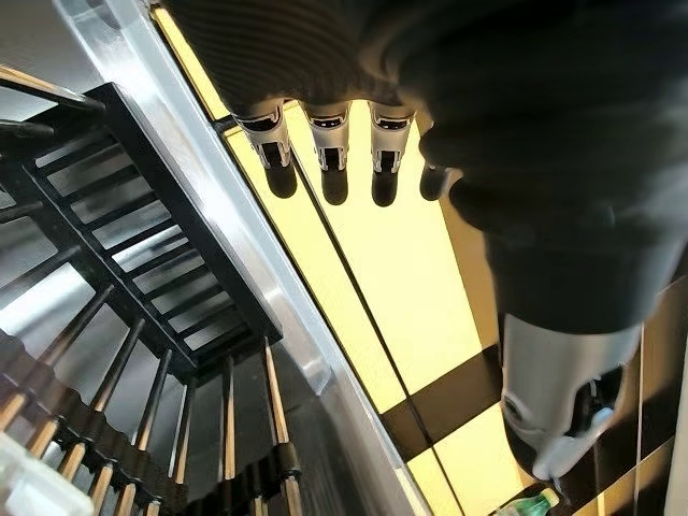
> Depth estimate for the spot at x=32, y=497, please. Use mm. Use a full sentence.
The spot at x=32, y=497 lies at roughly 130 millimeters from the camera.
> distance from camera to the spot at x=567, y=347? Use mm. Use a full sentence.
From the viewpoint of this photo, the spot at x=567, y=347 is 75 millimeters away.
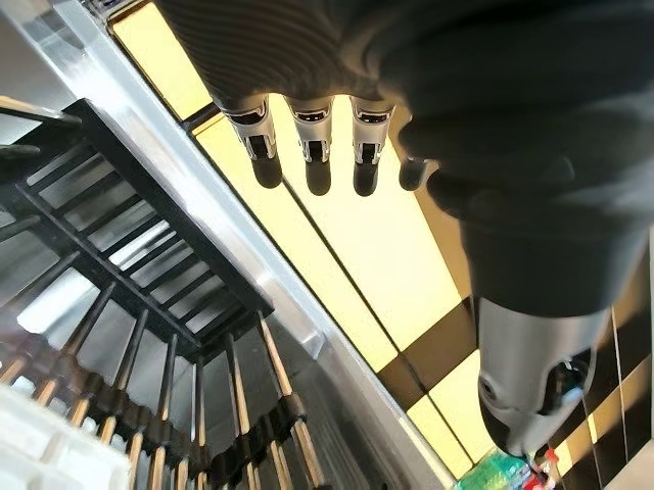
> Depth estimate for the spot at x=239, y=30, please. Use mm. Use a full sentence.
The spot at x=239, y=30 lies at roughly 72 millimeters from the camera.
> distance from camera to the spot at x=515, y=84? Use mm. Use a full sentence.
From the viewpoint of this photo, the spot at x=515, y=84 is 51 millimeters away.
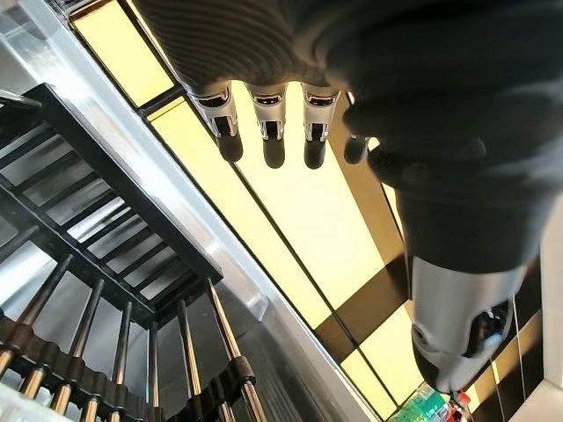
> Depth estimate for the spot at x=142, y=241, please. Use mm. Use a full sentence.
The spot at x=142, y=241 lies at roughly 356 millimeters from the camera.
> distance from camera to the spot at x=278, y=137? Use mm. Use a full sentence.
From the viewpoint of this photo, the spot at x=278, y=137 is 171 millimeters away.
